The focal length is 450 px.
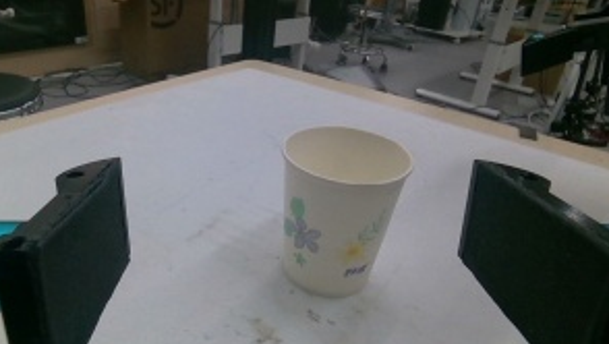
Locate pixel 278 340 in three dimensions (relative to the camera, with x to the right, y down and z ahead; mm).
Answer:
(-14, 86, 228)

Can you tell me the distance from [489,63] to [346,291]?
2552 mm

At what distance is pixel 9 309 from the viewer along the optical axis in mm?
62

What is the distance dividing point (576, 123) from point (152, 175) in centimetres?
179.4

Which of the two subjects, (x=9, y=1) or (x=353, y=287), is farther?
(x=9, y=1)

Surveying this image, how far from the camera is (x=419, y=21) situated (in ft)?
16.32

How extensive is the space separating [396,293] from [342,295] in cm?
3.4

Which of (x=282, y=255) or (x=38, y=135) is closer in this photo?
(x=282, y=255)

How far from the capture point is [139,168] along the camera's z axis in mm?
364

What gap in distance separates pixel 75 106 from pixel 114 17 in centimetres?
263.0

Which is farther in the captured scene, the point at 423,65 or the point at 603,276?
the point at 423,65

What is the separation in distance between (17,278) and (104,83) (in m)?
2.68

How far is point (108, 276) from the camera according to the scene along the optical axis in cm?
8.7

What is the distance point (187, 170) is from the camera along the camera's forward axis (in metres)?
0.37

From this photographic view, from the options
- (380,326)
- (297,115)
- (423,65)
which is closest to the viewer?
(380,326)

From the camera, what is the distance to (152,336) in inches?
8.55

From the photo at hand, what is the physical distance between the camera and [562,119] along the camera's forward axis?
5.580 feet

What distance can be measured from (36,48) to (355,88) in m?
2.44

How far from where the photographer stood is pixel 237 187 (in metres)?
0.36

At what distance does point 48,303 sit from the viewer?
0.06 m

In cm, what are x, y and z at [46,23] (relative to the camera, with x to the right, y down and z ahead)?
(-147.1, -84.8, 242.4)

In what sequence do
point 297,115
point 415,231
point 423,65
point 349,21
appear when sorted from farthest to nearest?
point 349,21
point 423,65
point 297,115
point 415,231

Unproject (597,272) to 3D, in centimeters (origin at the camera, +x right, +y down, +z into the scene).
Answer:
(4.0, 1.4, 6.6)
